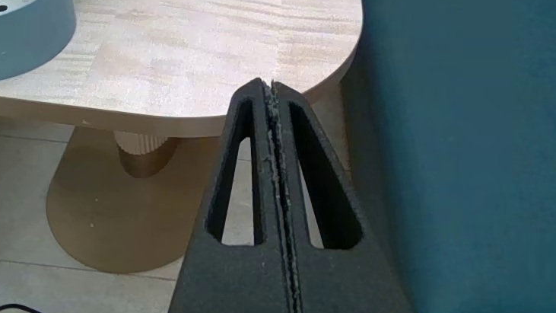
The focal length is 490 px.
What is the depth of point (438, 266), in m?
0.590
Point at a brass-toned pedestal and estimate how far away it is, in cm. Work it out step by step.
Pixel: (105, 209)
Edge pixels: (124, 273), (133, 154)
Size in pixels = √((133 - 124)² + (273 - 154)²) = 119 px
True size ≈ 26.9 cm
Distance from the camera = focal length · true size / size in pixels = 490 · 26.9 / 119 = 110.8 cm
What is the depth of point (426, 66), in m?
0.830
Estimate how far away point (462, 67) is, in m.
0.833
